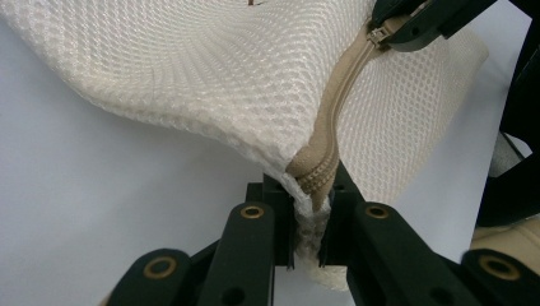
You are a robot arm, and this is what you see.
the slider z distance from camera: 15.0 cm
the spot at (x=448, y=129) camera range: 20.7 cm
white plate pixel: not in this picture
